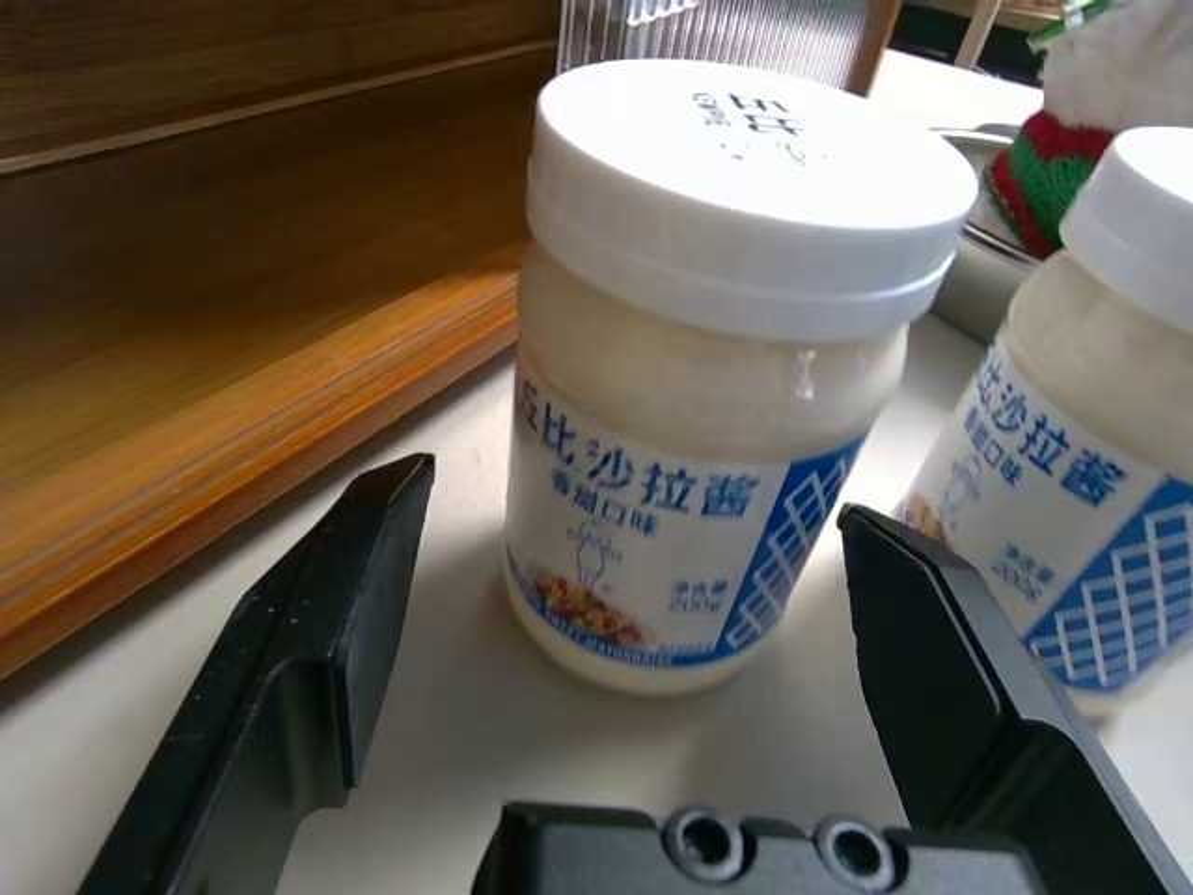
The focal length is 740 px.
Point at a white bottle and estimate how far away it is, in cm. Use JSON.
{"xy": [748, 234], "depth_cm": 8.0}
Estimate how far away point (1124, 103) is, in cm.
22.2
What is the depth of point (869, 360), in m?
0.10
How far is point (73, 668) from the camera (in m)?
0.13
